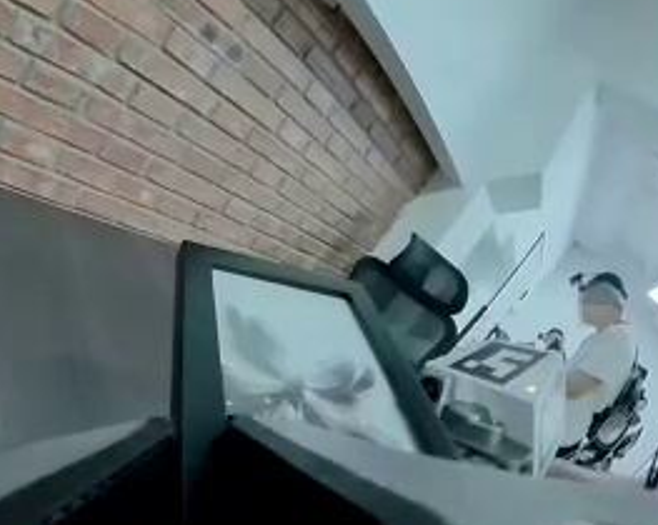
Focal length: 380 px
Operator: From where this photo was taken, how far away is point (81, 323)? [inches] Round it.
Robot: About 17 in
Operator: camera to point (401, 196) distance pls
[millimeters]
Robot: About 1540 mm
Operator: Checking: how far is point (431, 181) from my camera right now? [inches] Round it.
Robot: About 63 in
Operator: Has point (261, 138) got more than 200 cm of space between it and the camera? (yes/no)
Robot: No
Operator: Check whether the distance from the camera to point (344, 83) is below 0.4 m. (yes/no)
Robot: No
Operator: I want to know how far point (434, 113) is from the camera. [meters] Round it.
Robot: About 1.07 m
